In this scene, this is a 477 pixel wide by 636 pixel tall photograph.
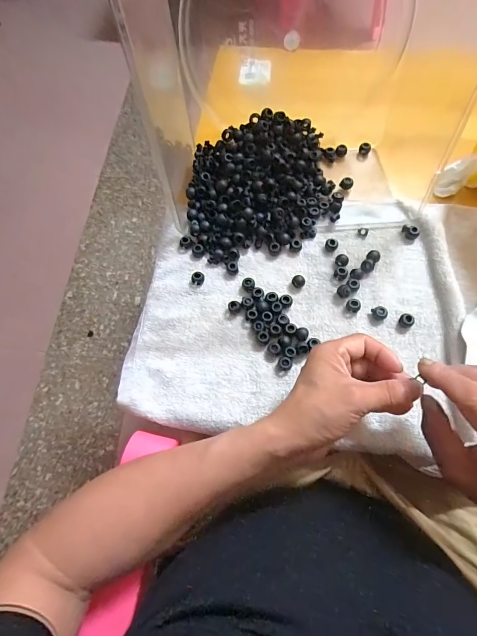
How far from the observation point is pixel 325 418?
0.881 feet

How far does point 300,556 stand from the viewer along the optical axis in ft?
1.120

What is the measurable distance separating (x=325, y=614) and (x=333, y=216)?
412 millimetres

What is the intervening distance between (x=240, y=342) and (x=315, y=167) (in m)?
0.253

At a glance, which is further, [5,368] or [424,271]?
[5,368]

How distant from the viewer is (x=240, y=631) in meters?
0.306

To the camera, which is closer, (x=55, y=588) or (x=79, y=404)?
(x=55, y=588)

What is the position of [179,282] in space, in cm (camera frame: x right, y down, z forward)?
(-7.2, -4.3, 42.4)

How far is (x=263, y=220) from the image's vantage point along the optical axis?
0.426 metres

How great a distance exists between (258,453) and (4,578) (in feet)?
0.671

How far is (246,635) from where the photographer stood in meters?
0.305

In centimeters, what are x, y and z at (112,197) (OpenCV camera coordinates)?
(-40.2, -38.6, 110.9)

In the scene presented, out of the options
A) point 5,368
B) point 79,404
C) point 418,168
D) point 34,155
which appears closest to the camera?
point 418,168

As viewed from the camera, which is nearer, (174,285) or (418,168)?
(174,285)

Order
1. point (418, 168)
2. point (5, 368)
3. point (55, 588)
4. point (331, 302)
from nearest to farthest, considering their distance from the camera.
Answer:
point (55, 588), point (331, 302), point (418, 168), point (5, 368)

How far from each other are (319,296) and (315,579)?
286 mm

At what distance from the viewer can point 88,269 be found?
1015 mm

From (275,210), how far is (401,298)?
182 mm

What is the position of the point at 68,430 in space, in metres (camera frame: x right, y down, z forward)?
(-0.427, 0.281, 0.872)

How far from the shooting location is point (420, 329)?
387 millimetres

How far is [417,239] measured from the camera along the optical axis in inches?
16.77

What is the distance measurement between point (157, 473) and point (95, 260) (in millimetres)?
885

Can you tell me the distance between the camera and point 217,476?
27.8 centimetres
